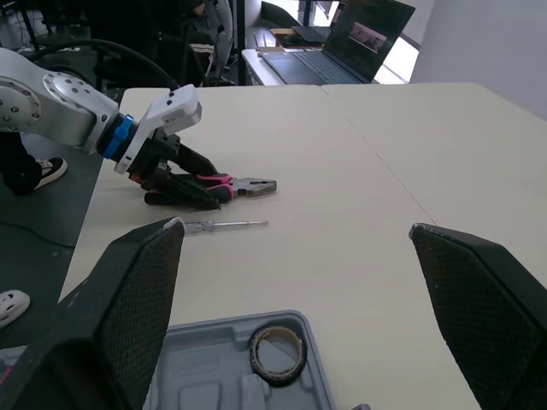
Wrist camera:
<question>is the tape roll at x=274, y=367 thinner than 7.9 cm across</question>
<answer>Yes</answer>
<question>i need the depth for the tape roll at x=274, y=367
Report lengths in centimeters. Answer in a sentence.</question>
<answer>The z-distance from the camera to the tape roll at x=274, y=367 is 23.8 cm.</answer>
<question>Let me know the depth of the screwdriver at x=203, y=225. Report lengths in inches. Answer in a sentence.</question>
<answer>From the lens, the screwdriver at x=203, y=225 is about 13.9 in away.</answer>
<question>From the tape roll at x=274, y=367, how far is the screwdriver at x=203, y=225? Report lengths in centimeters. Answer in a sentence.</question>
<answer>A string stretched from the tape roll at x=274, y=367 to the screwdriver at x=203, y=225 would measure 16.7 cm.</answer>
